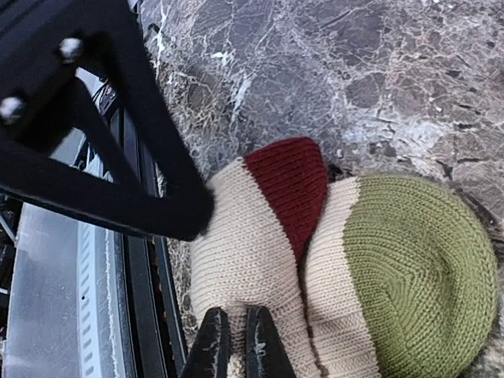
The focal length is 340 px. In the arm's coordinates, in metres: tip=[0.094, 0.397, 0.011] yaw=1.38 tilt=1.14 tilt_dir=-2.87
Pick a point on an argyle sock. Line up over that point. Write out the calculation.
Argyle sock: at (270, 193)
Spot straight below the gripper: (239, 323)
Offset right in the picture ≈ 0.013 m
Offset up in the picture ≈ 0.038 m
Picture right, in the arm's axes = (cos(yaw), sin(yaw)) = (cos(1.38), sin(1.38)) = (0.190, 0.982)
Picture up, in the arm's axes = (-sin(yaw), cos(yaw)) = (-0.982, 0.190)
Move = offset right × picture right + offset up × picture up = 0.013 × (0.190, 0.982) + 0.038 × (-0.982, 0.190) = (-0.035, 0.020) m
Target = tip + move = (0.094, 0.397) + (-0.035, 0.020) = (0.059, 0.417) m
Distance to move = √((-0.035)² + 0.020²) = 0.040 m
Lined up before moving (within 0.02 m)? 0.040 ≥ 0.02, so no
